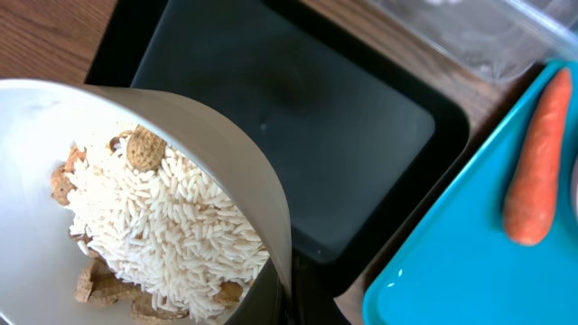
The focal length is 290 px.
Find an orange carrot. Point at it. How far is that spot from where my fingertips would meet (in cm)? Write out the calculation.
Where the fingertips would meet: at (286, 267), depth ~ 9.5 cm
Orange carrot: at (533, 192), depth ~ 21.4 cm
Forward = object depth - fingertip depth = 21.4 - 9.5 = 11.9 cm
Right of the fingertips ~ 18.1 cm
Down from the fingertips ~ -1.2 cm
Straight-line distance = sqrt(forward**2 + right**2 + down**2) = sqrt(11.9**2 + 18.1**2 + (-1.2)**2) = 21.7 cm
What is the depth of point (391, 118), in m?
0.241
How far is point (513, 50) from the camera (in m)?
0.213
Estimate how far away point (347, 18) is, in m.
0.231
